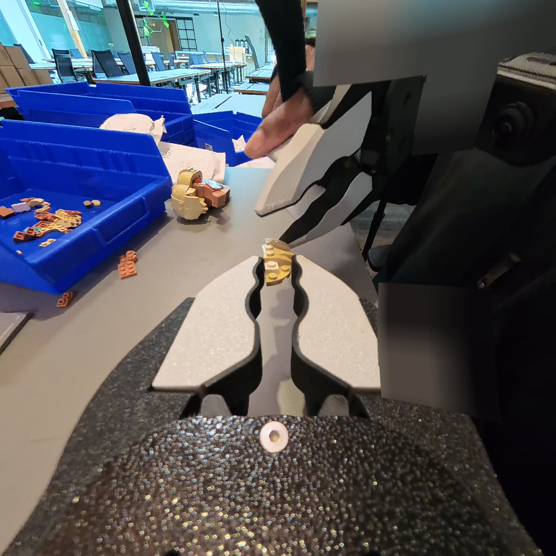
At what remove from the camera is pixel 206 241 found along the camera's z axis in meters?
0.310

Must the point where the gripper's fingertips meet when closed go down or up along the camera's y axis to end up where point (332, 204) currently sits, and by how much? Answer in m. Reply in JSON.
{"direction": "up", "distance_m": 0.041}

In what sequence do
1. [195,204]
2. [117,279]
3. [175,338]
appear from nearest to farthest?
[175,338], [117,279], [195,204]

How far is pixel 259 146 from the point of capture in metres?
0.147

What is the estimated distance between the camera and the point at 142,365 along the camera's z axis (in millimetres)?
68

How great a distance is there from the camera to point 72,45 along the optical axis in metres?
4.912

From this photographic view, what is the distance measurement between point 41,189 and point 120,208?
0.883 feet

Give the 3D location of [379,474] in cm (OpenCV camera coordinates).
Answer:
(1.9, 3.7, 4.4)

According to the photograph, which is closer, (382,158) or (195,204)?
(382,158)

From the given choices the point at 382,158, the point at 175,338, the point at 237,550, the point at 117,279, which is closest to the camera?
the point at 237,550

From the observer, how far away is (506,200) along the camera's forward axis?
6.26 inches

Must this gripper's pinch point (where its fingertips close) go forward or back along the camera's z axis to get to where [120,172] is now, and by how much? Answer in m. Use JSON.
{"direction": "forward", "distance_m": 0.198}

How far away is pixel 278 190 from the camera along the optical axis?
13.3cm

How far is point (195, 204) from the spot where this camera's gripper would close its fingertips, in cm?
23.1

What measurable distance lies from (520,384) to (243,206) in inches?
14.39

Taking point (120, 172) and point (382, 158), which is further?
point (120, 172)

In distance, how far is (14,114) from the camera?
1.628m

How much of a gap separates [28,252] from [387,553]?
405 mm

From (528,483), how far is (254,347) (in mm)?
190

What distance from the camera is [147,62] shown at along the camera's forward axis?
471.5 cm

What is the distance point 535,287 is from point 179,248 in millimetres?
322

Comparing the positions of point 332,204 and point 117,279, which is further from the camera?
point 117,279

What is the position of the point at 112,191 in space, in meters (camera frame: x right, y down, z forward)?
(-0.260, -0.135, 0.366)

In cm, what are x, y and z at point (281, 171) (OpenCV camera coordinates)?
(0.2, -6.0, 13.0)

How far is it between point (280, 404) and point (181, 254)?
0.209 metres

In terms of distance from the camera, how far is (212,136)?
0.693 meters

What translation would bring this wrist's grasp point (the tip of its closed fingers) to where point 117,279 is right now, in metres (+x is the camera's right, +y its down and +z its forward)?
(-0.174, 0.012, 0.111)
